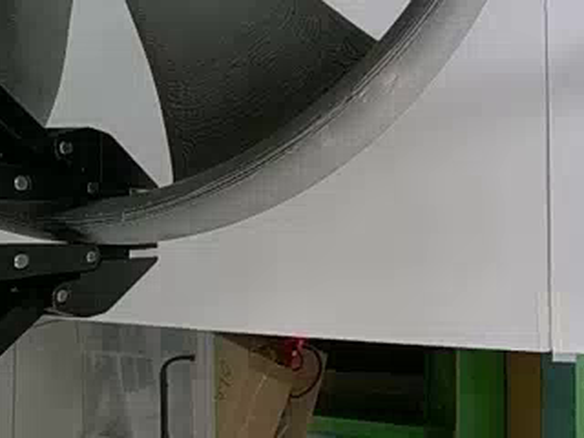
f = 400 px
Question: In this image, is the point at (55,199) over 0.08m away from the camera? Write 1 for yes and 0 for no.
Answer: 1

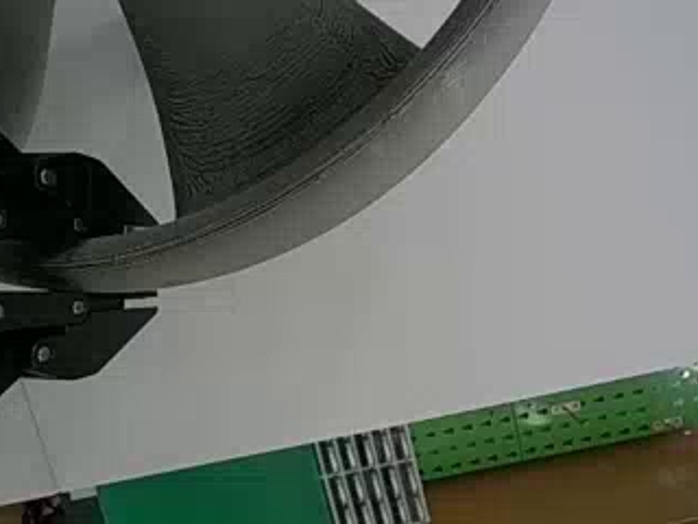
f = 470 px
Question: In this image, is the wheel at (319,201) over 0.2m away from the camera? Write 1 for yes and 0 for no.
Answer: 0

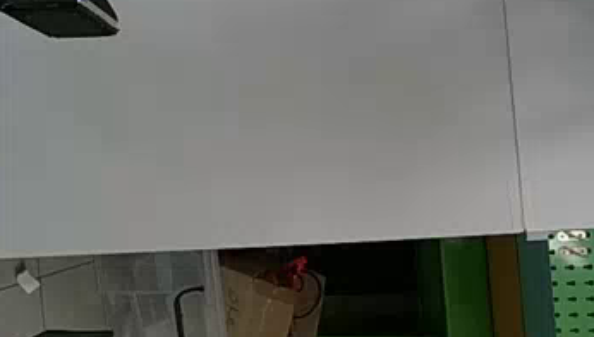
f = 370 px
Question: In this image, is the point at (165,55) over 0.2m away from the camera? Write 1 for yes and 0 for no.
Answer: 1

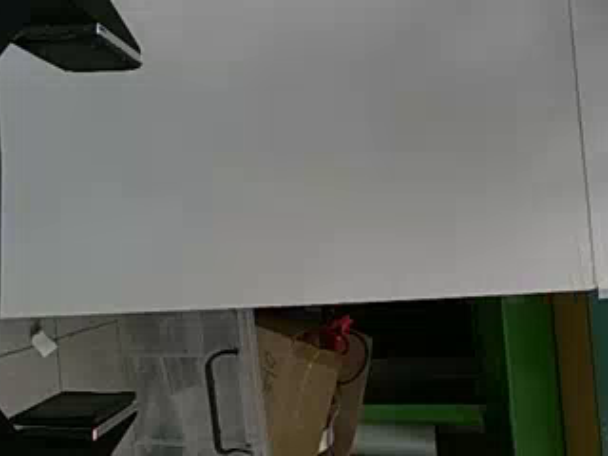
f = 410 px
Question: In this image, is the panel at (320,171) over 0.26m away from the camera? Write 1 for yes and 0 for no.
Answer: 1

